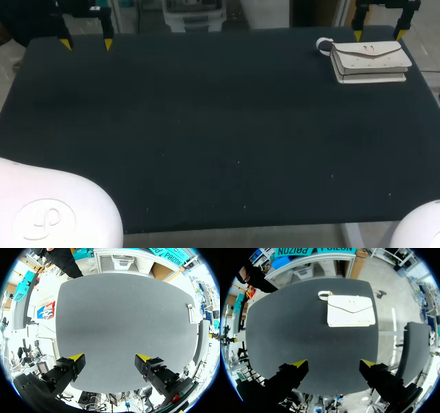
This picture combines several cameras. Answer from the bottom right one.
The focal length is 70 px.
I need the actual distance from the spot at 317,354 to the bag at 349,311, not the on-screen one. distance from the spot at 317,354 to the bag at 349,311 is roughly 0.235 meters
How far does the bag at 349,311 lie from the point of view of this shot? The bag at 349,311 is at a depth of 0.263 meters.
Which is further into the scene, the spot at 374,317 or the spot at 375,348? Depth comparison of the spot at 374,317 and the spot at 375,348: the farther is the spot at 375,348.
